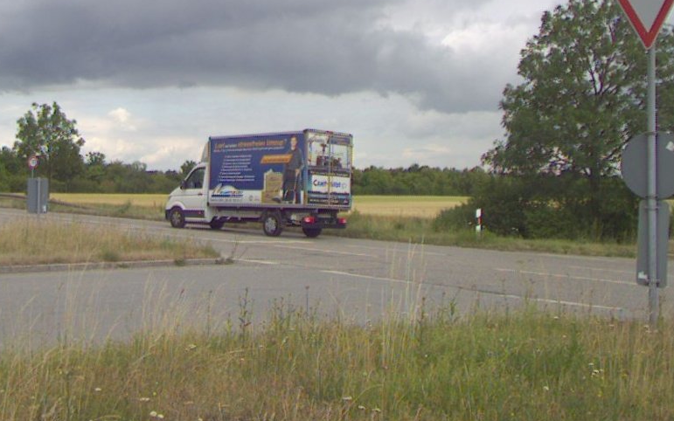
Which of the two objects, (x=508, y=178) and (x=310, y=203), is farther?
(x=508, y=178)

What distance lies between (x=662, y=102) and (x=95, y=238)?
76.6ft

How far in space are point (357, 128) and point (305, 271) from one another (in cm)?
1386

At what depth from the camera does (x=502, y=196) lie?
33.9 m

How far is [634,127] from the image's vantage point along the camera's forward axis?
1197 inches

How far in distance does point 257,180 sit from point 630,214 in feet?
44.1

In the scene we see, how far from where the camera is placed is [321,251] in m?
16.9

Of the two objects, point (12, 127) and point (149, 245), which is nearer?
point (149, 245)

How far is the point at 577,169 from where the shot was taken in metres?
35.3

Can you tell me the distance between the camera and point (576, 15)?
109ft

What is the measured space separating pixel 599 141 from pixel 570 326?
2311 centimetres

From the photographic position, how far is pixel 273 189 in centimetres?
2614

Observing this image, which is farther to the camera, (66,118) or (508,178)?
(66,118)

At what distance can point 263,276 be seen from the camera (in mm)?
11995

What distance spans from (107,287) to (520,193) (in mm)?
26819

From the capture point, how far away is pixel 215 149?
2803 centimetres

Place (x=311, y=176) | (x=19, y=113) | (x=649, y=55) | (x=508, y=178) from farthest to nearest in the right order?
(x=19, y=113) > (x=508, y=178) > (x=649, y=55) > (x=311, y=176)

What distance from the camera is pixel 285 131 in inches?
1020

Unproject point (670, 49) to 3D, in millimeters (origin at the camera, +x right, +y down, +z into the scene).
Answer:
(11008, -5333, 31861)

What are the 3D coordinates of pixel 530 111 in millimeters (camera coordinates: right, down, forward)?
(6550, -3408, 32082)

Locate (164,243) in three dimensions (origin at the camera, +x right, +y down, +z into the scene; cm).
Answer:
(-294, 55, 1445)

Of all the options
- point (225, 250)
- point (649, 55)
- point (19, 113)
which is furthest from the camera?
point (19, 113)

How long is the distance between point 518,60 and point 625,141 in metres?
4.45
